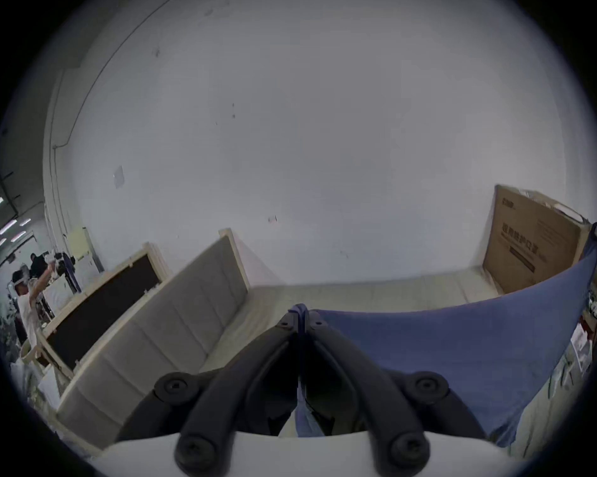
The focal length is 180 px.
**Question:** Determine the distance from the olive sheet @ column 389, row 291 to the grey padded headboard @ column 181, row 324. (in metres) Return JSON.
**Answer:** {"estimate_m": 0.924}

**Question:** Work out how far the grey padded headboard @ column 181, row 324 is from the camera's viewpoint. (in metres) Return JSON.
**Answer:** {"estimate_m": 0.528}

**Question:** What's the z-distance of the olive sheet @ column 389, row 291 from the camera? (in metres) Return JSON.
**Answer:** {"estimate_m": 0.786}

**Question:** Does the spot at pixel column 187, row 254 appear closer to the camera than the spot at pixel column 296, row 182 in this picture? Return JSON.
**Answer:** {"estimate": false}

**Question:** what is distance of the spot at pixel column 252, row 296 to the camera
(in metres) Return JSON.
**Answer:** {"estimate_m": 0.969}

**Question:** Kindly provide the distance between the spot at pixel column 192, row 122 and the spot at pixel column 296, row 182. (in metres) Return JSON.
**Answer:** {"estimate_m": 0.679}

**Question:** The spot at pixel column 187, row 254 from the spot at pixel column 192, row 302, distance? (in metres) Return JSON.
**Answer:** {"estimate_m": 0.619}

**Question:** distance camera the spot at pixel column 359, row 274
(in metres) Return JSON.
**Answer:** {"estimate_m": 0.909}

